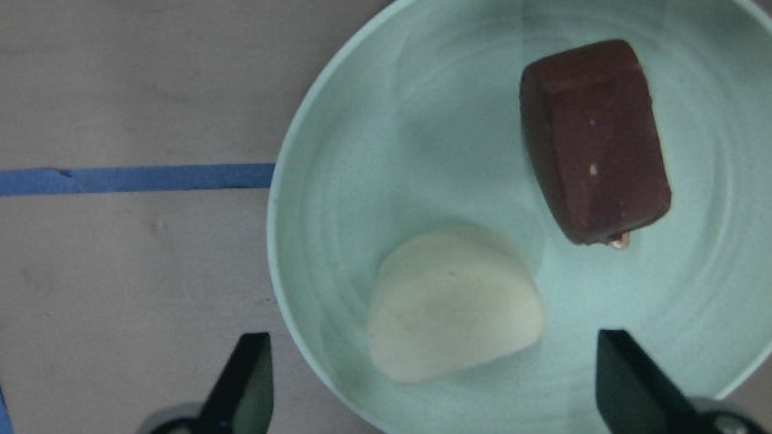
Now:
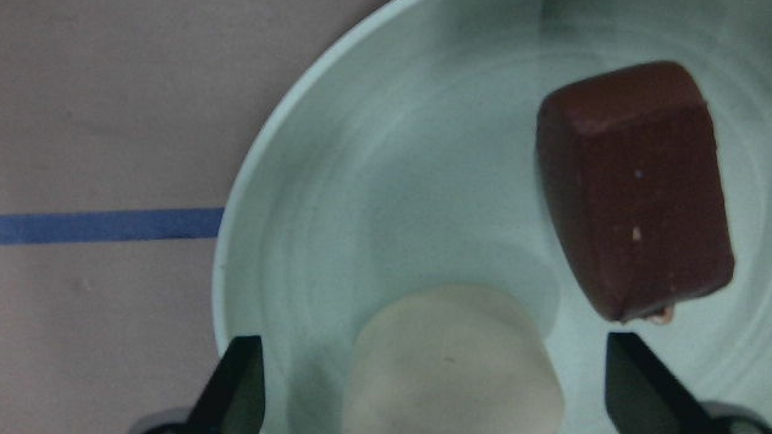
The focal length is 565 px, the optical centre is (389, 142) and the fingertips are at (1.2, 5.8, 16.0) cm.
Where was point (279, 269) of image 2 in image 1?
[316, 214]
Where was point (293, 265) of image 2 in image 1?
[328, 211]
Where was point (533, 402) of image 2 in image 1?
[518, 311]
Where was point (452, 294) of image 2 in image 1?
[454, 231]
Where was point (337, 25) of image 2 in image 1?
[363, 15]
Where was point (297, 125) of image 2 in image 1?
[333, 91]
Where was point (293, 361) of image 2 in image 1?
[327, 289]
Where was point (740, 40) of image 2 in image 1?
[681, 26]
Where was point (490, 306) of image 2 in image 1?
[485, 240]
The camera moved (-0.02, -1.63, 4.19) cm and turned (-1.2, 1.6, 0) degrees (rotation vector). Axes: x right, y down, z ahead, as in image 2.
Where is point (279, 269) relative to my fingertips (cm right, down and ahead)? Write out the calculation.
In image 1: (316, 214)
Lens distortion: small
With the camera's turn undone = (316, 214) rotated by (1.2, -1.6, 0) degrees = (300, 202)
Shift in y = 202 - 269 = -67 px
Pixels from centre = 202 - 142 = 60 px
Depth = (focal length · move down - pixels from centre · move ahead) / shift = (565 · (-1.63) - 60 · 4.19) / (-67) = (-920.95 - 251.4) / (-67) = -1172.35 / (-67) = 17.5 cm
Right of the camera = (x - centre x) · depth / focal length = (279 - 389) · 17.5 / 565 = -3.4 cm
Down from the camera = (y - centre y) · depth / focal length = (269 - 142) · 17.5 / 565 = 3.9 cm
Offset = (right, down, depth) - fingertips = (-3.4, 3.9, 17.5) - (1.2, 5.8, 16.0) = (-4.6, -1.9, 1.5) cm
Between the fingers? no
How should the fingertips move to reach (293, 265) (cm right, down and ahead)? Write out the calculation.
In image 1: (328, 211)
Lens distortion: small
With the camera's turn undone = (328, 211) rotated by (1.2, -1.6, 0) degrees = (312, 199)
Shift in y = 199 - 265 = -66 px
Pixels from centre = 199 - 142 = 57 px
Depth = (focal length · move down - pixels from centre · move ahead) / shift = (565 · (-1.63) - 57 · 4.19) / (-66) = (-920.95 - 238.83) / (-66) = -1159.78 / (-66) = 17.6 cm
Right of the camera = (x - centre x) · depth / focal length = (293 - 389) · 17.6 / 565 = -3.0 cm
Down from the camera = (y - centre y) · depth / focal length = (265 - 142) · 17.6 / 565 = 3.8 cm
Offset = (right, down, depth) - fingertips = (-3.0, 3.8, 17.6) - (1.2, 5.8, 16.0) = (-4.2, -2.0, 1.6) cm
Between the fingers? no
